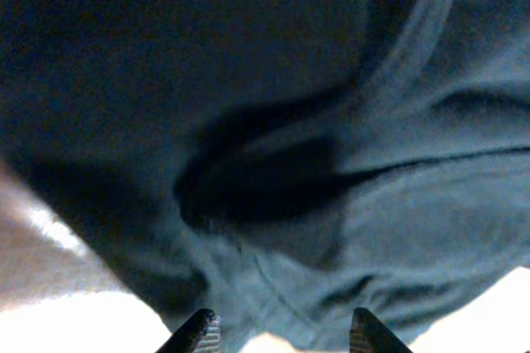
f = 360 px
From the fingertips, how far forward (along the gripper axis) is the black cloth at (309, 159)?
10 millimetres
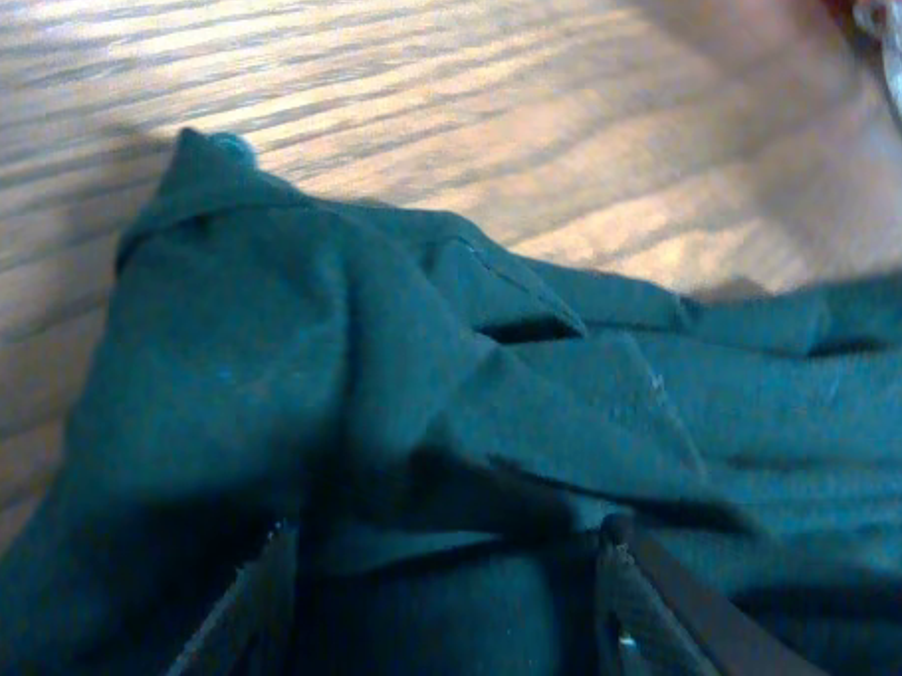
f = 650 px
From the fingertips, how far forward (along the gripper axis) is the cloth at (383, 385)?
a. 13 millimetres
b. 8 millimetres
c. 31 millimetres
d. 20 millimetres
c. 31 millimetres
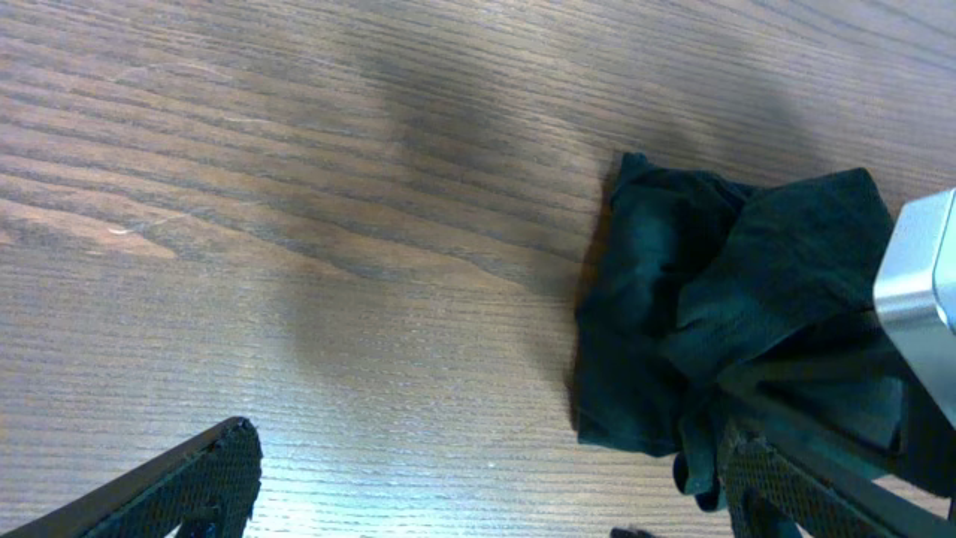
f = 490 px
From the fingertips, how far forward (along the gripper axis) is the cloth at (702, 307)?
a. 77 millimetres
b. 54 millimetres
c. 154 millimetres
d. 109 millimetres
d. 109 millimetres
